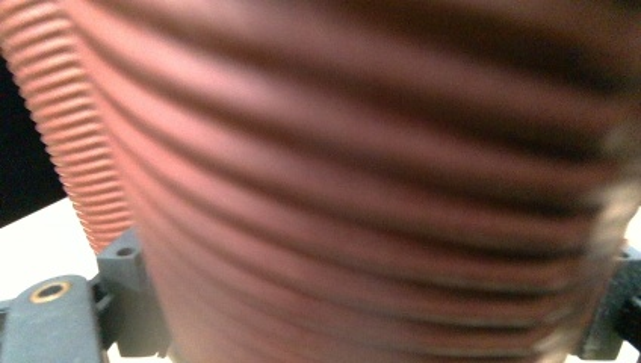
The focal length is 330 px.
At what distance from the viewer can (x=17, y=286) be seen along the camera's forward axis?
317mm

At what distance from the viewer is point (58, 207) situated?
418 mm

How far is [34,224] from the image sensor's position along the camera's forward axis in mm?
393
